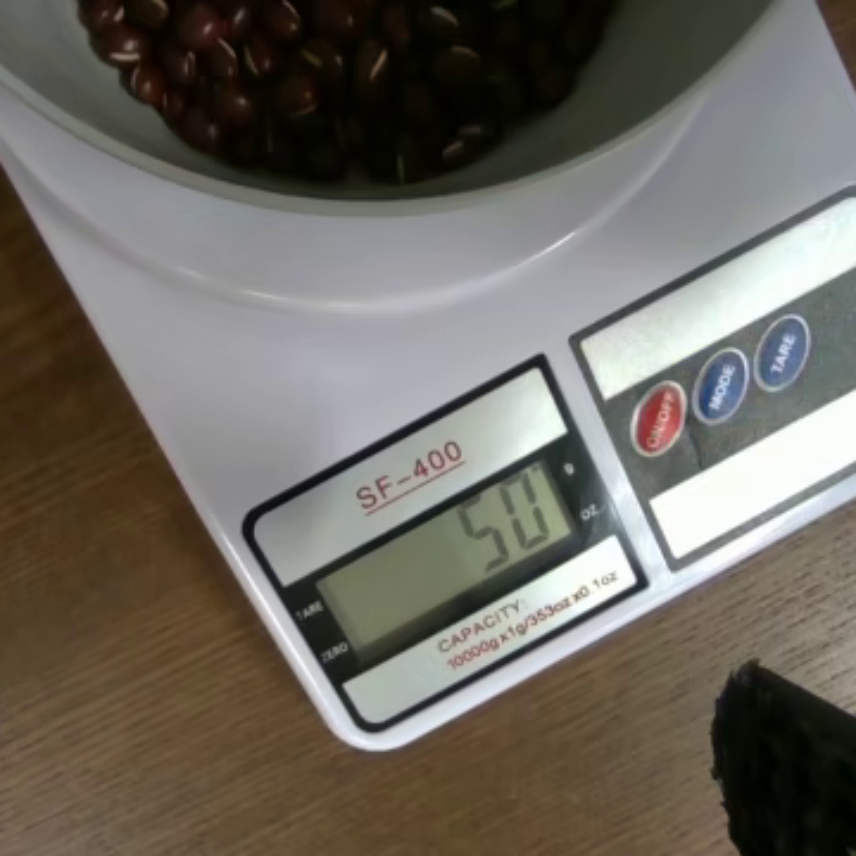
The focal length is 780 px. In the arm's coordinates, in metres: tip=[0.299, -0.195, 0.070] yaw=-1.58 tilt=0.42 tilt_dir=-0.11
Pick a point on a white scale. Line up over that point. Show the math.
White scale: at (512, 403)
Going straight down, the gripper lands at: (349, 585)
Error right in the picture ≈ 0.032 m
Error up in the picture ≈ 0.036 m
Picture right, in the arm's axes = (cos(yaw), sin(yaw)) = (cos(-1.58), sin(-1.58)) = (-0.009, -1.000)
Picture up, in the arm's axes = (-sin(yaw), cos(yaw)) = (1.000, -0.009)
Move = error right × picture right + error up × picture up = 0.032 × (-0.009, -1.000) + 0.036 × (1.000, -0.009) = (0.036, -0.032) m
New position = tip + move = (0.299, -0.195) + (0.036, -0.032) = (0.335, -0.227) m
Distance to move = √(0.036² + (-0.032)²) = 0.048 m
Lined up before moving (within 0.02 m)? 0.048 ≥ 0.02, so no
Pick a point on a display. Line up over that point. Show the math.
Display: at (486, 536)
Going straight down, the gripper lands at: (349, 585)
Error right in the picture ≈ 0.027 m
Error up in the picture ≈ 0.009 m
Picture right, in the arm's axes = (cos(yaw), sin(yaw)) = (cos(-1.58), sin(-1.58)) = (-0.009, -1.000)
Picture up, in the arm's axes = (-sin(yaw), cos(yaw)) = (1.000, -0.009)
Move = error right × picture right + error up × picture up = 0.027 × (-0.009, -1.000) + 0.009 × (1.000, -0.009) = (0.009, -0.027) m
New position = tip + move = (0.299, -0.195) + (0.009, -0.027) = (0.308, -0.222) m
Distance to move = √(0.009² + (-0.027)²) = 0.028 m
Lined up before moving (within 0.02 m)? 0.028 ≥ 0.02, so no
